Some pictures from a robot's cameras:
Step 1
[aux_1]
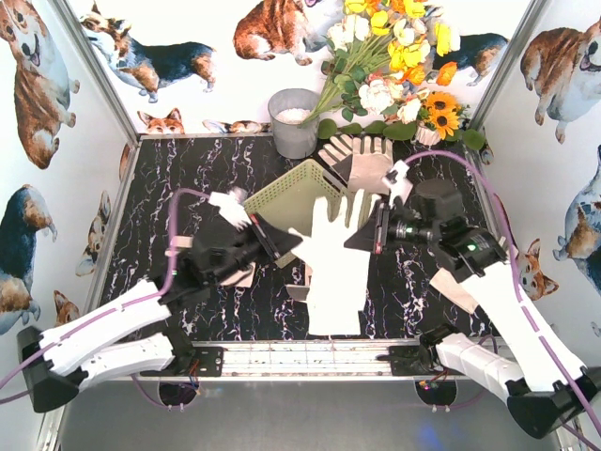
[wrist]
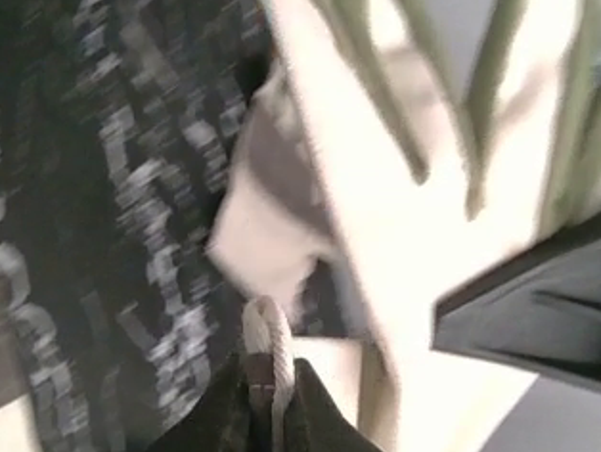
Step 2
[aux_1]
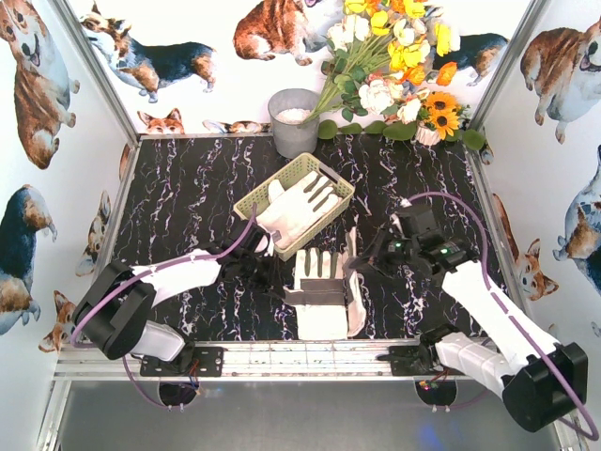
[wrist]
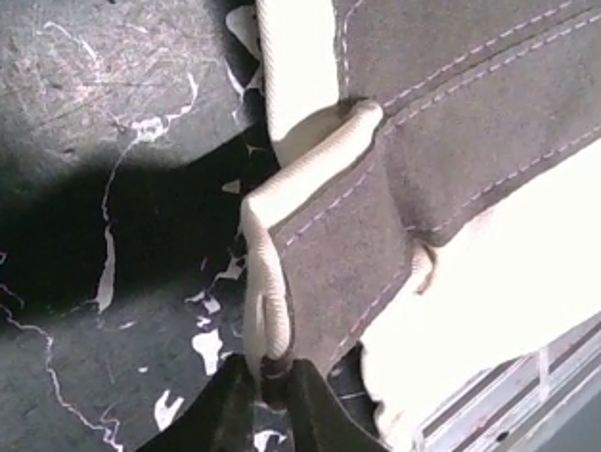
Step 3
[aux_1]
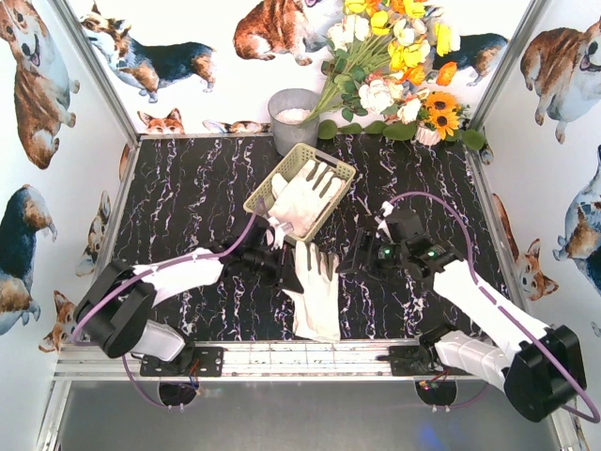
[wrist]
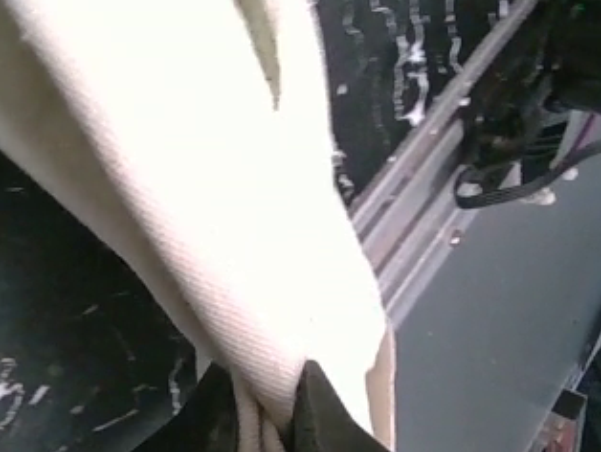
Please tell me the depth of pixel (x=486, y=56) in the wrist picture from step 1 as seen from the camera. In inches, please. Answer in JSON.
{"result_in": 8.9}

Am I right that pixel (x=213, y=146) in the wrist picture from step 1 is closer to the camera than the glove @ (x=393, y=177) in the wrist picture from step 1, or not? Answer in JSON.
{"result": false}

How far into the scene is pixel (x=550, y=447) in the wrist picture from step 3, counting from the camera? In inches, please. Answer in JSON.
{"result_in": 32.0}

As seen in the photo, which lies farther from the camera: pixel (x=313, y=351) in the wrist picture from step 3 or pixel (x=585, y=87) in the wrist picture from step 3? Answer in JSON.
{"result": "pixel (x=585, y=87) in the wrist picture from step 3"}

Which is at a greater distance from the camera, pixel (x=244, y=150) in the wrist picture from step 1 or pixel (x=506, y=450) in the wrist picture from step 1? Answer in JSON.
{"result": "pixel (x=506, y=450) in the wrist picture from step 1"}

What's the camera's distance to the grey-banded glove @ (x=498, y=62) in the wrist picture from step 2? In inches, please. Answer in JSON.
{"result_in": 7.0}

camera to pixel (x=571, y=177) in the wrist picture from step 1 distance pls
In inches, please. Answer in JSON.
{"result_in": 9.3}

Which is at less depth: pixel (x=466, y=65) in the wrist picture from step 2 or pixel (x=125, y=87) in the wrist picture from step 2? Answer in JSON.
{"result": "pixel (x=125, y=87) in the wrist picture from step 2"}

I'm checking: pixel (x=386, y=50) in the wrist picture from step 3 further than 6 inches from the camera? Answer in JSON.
{"result": true}

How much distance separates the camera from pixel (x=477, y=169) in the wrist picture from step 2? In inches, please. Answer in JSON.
{"result_in": 7.4}

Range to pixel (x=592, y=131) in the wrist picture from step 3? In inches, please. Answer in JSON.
{"result_in": 21.5}

